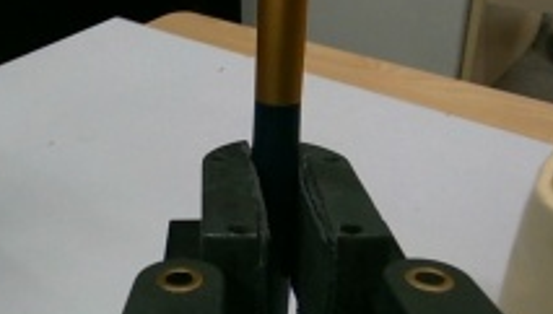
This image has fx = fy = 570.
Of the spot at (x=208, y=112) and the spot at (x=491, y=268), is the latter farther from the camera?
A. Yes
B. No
B. No
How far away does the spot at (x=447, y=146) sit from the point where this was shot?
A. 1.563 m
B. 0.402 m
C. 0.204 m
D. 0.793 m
B. 0.402 m
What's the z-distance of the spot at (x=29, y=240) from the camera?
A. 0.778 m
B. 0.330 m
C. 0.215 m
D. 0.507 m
B. 0.330 m
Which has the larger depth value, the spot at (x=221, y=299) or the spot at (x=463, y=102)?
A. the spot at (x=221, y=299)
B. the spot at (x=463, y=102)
B. the spot at (x=463, y=102)
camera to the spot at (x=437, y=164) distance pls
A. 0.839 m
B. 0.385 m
B. 0.385 m
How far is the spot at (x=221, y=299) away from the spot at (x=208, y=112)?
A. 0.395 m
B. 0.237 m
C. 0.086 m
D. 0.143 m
A. 0.395 m
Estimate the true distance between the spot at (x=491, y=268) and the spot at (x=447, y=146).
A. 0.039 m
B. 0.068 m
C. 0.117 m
C. 0.117 m
